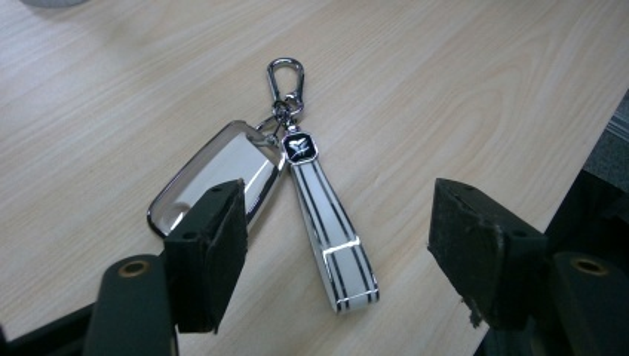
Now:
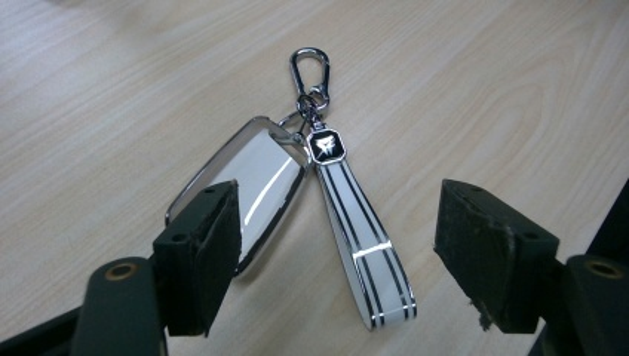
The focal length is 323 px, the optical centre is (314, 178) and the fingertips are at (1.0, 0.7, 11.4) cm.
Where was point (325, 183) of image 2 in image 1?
[298, 181]
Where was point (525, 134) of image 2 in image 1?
[486, 135]
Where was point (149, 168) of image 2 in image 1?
[133, 170]
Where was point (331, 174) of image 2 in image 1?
[303, 173]
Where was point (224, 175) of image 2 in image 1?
[203, 176]
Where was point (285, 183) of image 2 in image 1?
[260, 182]
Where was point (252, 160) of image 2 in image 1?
[230, 161]
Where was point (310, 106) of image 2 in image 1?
[284, 111]
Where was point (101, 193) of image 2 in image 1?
[87, 194]
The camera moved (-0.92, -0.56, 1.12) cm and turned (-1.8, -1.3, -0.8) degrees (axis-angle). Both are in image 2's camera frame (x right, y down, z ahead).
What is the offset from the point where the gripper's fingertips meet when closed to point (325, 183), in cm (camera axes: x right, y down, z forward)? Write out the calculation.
Same point in image 1: (298, 181)
Lens distortion: small
Corrected for the turn = (298, 181) rotated by (1.8, 1.3, 0.8) degrees = (305, 171)
Parallax in x = 305 - 325 = -20 px
Pixels from centre = 305 - 314 = -9 px
Depth = (focal length × move right - pixels from centre × move ahead) / parallax = (323 × (-0.92) - (-9) × 1.12) / (-20) = (-297.16 - (-10.08)) / (-20) = -287.08 / (-20) = 14.4 cm
Right of the camera = (x - centre x) × depth / focal length = (325 - 314) × 14.4 / 323 = 0.5 cm
Down from the camera = (y - centre y) × depth / focal length = (183 - 178) × 14.4 / 323 = 0.2 cm
From the fingertips = (right, down, depth) - fingertips = (0.5, 0.2, 14.4) - (1.0, 0.7, 11.4) = (-0.5, -0.5, 3.0) cm
Between the fingers? no
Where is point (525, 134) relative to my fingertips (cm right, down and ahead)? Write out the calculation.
Same point in image 1: (486, 135)
Lens distortion: small
Corrected for the turn = (486, 135) rotated by (1.8, 1.3, 0.8) degrees = (497, 127)
Parallax in x = 497 - 525 = -28 px
Pixels from centre = 497 - 314 = 183 px
Depth = (focal length × move right - pixels from centre × move ahead) / parallax = (323 × (-0.92) - 183 × 1.12) / (-28) = (-297.16 - 204.96) / (-28) = -502.12 / (-28) = 17.9 cm
Right of the camera = (x - centre x) × depth / focal length = (525 - 314) × 17.9 / 323 = 11.7 cm
Down from the camera = (y - centre y) × depth / focal length = (134 - 178) × 17.9 / 323 = -2.4 cm
From the fingertips = (right, down, depth) - fingertips = (11.7, -2.4, 17.9) - (1.0, 0.7, 11.4) = (10.7, -3.1, 6.5) cm
Between the fingers? no
